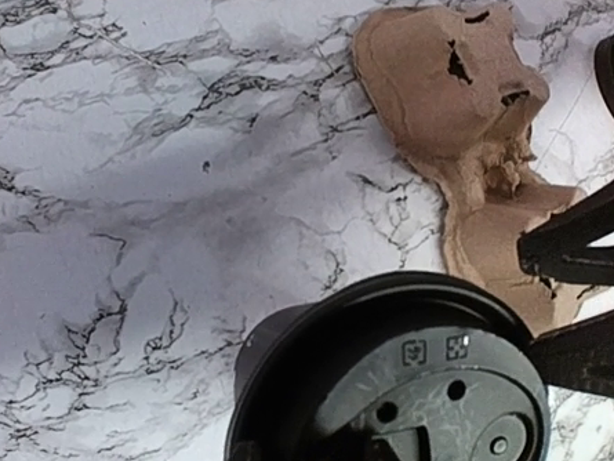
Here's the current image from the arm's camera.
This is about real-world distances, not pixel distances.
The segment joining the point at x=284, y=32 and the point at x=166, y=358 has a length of 6.8 inches.
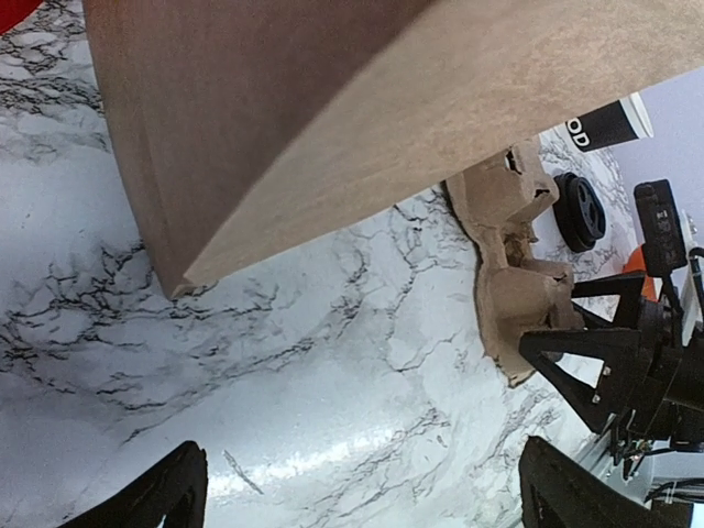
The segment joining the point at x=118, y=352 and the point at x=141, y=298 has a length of 1.0 inches.
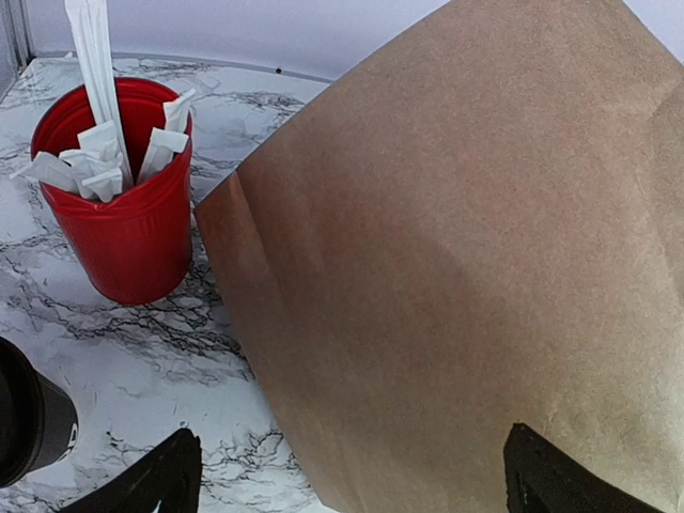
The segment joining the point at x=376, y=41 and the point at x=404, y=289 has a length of 19.2 inches.
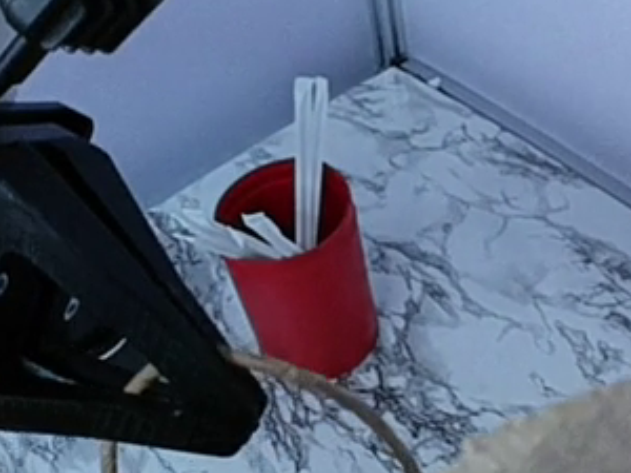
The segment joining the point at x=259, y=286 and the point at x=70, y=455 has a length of 9.5 inches.
